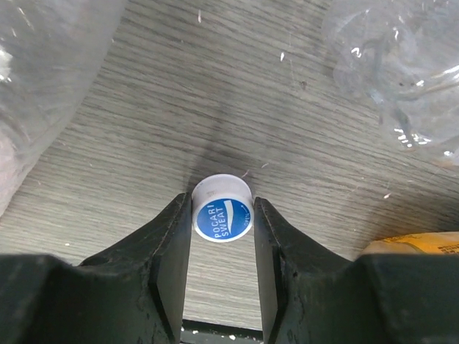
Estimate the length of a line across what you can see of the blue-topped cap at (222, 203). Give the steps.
Physical size ≈ 3.2 cm
Edges: (222, 174), (222, 242)
Size in the image = 242 − 174 = 68 px
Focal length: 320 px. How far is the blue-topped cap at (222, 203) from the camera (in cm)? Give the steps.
Distance from the camera = focal length × physical size / size in the image = 320 × 3.2 / 68 = 15.1 cm
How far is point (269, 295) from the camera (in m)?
0.100
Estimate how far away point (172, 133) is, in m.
0.138
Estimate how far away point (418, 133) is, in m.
0.089
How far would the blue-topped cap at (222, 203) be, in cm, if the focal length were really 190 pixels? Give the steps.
Distance from the camera = focal length × physical size / size in the image = 190 × 3.2 / 68 = 8.9 cm
